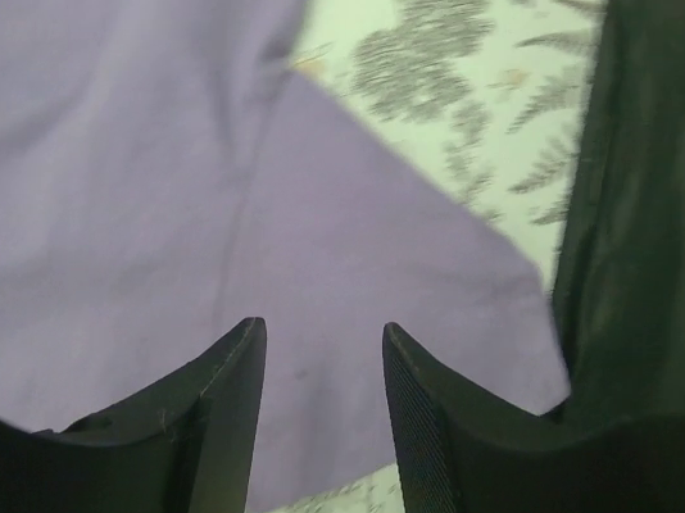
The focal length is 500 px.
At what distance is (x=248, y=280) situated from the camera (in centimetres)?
25.9

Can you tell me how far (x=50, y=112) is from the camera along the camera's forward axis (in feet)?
0.845

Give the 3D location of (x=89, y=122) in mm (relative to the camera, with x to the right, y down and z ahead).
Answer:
(-132, -70, 258)

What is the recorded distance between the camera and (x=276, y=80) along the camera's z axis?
0.842 feet

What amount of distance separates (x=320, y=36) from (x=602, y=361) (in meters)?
0.219

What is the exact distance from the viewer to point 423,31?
0.256 m

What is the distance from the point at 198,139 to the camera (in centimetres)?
25.7

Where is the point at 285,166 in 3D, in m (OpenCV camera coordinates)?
(-0.029, -0.046, 0.258)

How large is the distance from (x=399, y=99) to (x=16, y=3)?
0.205m

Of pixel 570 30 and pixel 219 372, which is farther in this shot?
pixel 570 30

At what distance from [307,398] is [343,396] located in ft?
0.062

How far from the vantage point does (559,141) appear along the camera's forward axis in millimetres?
257

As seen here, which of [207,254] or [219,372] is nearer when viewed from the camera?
[219,372]

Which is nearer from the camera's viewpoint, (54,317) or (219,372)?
(219,372)

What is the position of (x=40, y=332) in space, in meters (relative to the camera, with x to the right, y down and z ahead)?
(-0.161, 0.041, 0.260)

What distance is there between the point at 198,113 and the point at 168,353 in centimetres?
12.6

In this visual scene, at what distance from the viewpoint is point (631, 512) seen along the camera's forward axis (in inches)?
1.35

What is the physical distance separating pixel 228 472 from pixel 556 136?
230 mm

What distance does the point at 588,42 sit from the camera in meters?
0.256

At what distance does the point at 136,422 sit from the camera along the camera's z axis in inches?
2.84

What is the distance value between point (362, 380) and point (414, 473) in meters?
0.169
